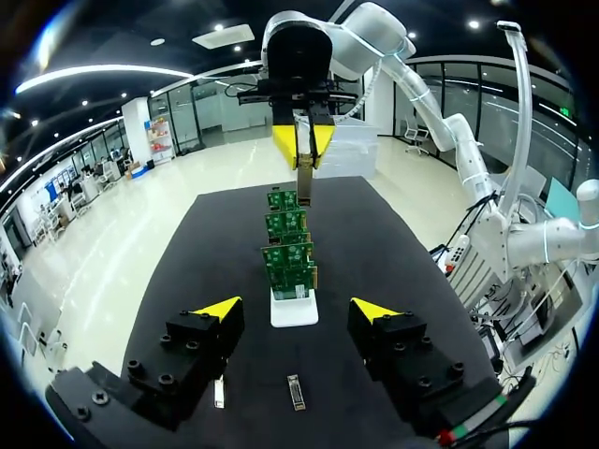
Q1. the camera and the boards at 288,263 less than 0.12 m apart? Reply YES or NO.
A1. NO.

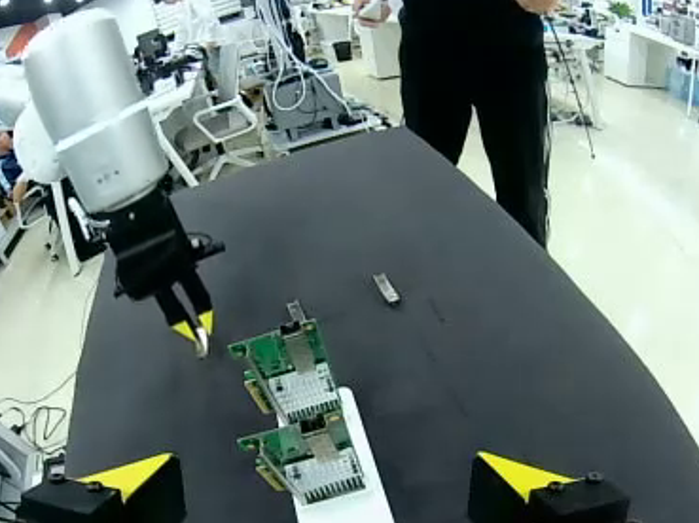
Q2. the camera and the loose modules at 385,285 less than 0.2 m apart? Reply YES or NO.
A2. NO.

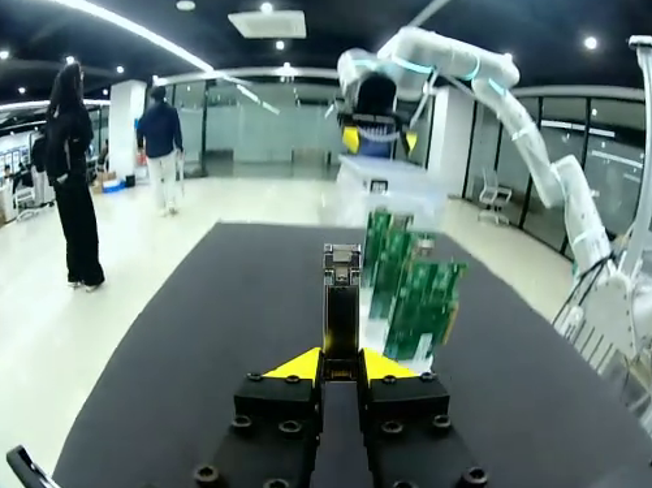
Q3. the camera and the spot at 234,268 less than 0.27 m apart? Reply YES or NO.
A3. NO.

